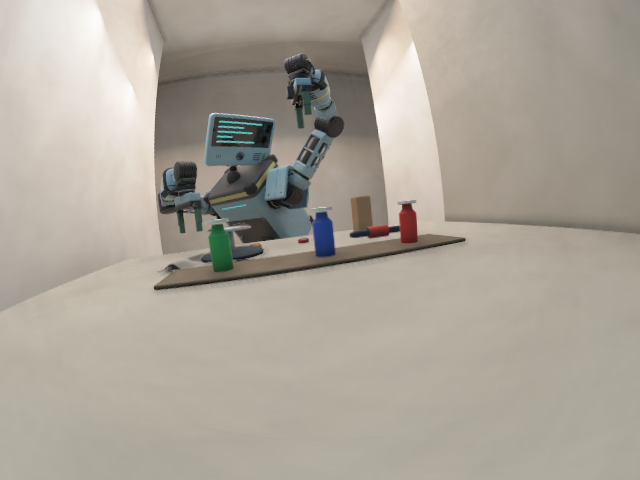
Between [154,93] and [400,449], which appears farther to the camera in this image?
[154,93]

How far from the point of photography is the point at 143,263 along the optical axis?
626 mm

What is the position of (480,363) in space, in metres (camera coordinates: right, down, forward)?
(0.087, 0.067, 0.107)

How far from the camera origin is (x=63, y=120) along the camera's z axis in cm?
49.6

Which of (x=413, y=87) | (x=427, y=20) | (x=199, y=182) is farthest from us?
(x=199, y=182)

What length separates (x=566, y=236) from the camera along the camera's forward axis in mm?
360

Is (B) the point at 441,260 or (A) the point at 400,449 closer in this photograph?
(A) the point at 400,449

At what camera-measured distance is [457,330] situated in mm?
148

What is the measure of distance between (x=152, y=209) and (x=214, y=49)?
1.577 m

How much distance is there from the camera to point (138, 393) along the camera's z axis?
100 mm

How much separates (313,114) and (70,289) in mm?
2637

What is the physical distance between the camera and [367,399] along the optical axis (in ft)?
0.332

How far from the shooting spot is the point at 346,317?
200 mm

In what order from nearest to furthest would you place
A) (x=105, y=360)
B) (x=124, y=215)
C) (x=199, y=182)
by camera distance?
(x=105, y=360) < (x=124, y=215) < (x=199, y=182)

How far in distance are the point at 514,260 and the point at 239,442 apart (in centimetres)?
36.8

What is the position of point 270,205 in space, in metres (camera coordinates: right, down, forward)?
(-0.213, -0.148, 1.071)

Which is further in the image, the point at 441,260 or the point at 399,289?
the point at 441,260

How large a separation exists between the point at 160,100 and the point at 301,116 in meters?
2.317

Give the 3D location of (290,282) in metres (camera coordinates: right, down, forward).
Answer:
(-0.038, 0.055, 0.323)

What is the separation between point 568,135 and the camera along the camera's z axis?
0.405 m

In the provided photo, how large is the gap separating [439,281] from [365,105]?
2.907m

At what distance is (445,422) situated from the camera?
0.076 meters

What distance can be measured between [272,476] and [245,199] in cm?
105.2
